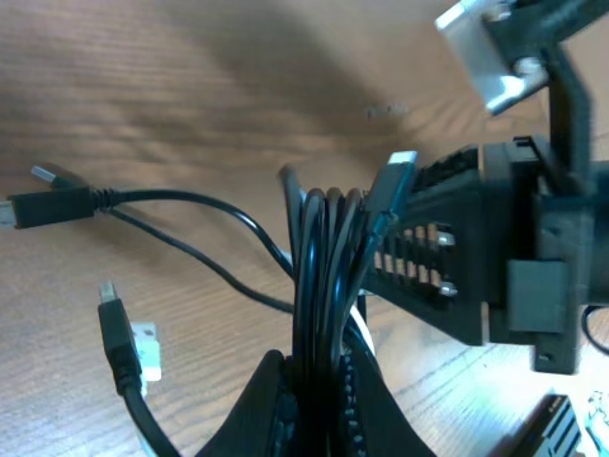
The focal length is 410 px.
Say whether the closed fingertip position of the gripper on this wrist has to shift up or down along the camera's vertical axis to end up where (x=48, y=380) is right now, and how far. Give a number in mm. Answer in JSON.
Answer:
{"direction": "down", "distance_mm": 52}

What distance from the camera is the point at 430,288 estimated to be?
6.29 inches

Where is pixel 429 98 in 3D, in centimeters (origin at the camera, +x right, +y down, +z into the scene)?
(17.2, -17.8, 55.9)

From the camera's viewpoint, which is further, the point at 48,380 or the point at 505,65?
the point at 48,380

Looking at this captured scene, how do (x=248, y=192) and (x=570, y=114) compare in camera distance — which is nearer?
(x=570, y=114)

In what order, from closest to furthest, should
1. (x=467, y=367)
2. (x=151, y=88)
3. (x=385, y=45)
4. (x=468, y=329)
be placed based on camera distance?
(x=468, y=329) < (x=151, y=88) < (x=467, y=367) < (x=385, y=45)

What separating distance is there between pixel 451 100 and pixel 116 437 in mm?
569

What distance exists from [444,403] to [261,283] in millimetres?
249

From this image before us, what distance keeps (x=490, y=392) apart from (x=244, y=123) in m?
0.416

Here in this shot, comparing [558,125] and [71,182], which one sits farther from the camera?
[71,182]

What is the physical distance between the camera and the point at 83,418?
0.243 m

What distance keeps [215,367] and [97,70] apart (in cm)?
22.7

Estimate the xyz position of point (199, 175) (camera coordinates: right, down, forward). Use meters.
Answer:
(-0.082, -0.041, 0.325)

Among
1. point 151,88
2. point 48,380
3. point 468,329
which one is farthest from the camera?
point 151,88

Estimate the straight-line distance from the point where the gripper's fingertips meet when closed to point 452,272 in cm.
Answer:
7.5

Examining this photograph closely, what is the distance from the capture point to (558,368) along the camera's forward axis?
0.427 ft

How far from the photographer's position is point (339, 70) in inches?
18.01

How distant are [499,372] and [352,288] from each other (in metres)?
0.504

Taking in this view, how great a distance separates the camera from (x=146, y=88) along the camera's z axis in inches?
12.45

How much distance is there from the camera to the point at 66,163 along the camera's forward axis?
0.888ft

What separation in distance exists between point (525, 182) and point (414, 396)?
0.329 m

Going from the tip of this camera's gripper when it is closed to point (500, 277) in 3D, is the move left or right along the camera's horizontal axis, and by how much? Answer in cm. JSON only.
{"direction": "right", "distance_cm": 6.5}

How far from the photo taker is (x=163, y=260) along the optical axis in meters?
0.292

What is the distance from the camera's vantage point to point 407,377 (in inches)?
16.01

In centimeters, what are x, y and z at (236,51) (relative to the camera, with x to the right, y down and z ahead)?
(-6.2, -16.1, 37.7)

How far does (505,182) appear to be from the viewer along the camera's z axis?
5.33 inches

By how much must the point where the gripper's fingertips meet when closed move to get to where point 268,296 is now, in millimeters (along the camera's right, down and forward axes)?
(-31, 21, 239)
